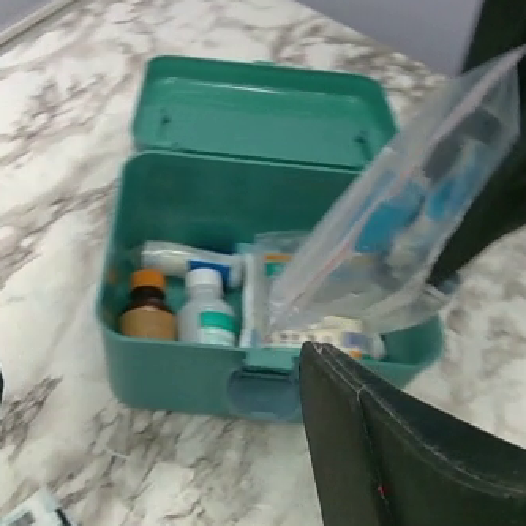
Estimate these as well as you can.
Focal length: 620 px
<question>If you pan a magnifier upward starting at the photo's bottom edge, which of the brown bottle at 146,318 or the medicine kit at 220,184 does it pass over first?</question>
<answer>the brown bottle</answer>
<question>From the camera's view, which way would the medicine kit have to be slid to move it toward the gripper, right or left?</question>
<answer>left</answer>
